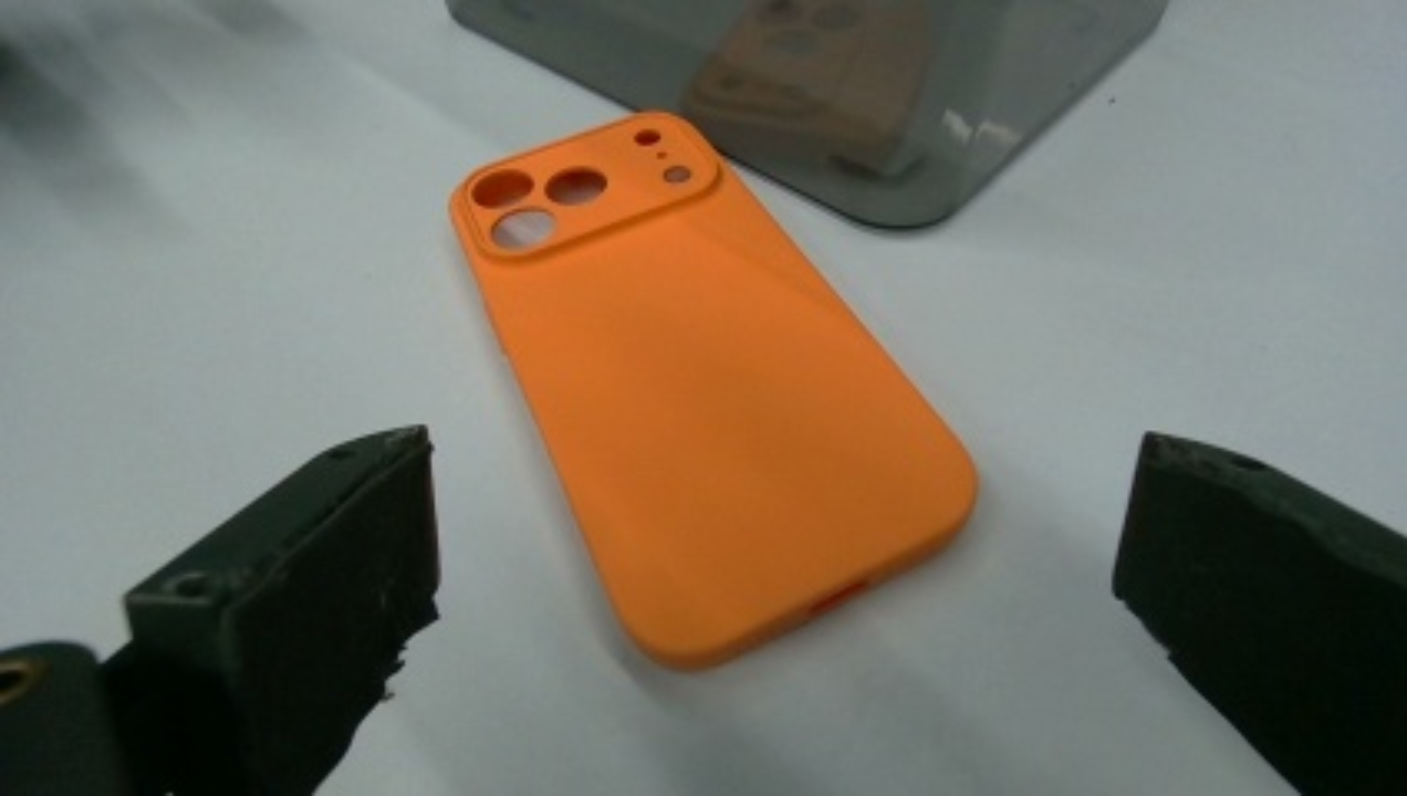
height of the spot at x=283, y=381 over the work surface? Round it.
0 inches
